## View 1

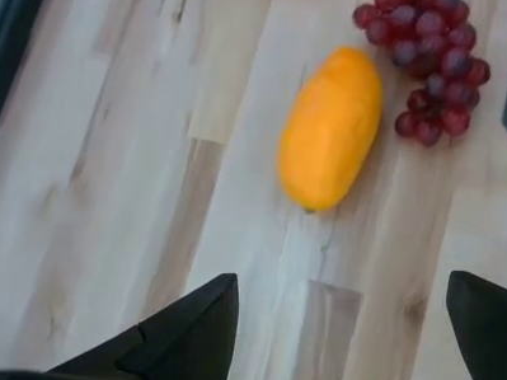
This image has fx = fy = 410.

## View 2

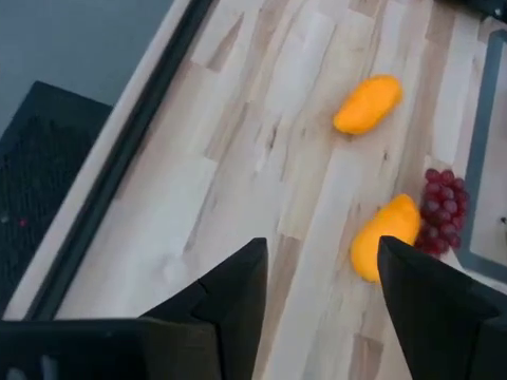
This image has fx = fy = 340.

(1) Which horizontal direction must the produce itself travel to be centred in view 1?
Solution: Left.
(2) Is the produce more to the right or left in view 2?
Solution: Right.
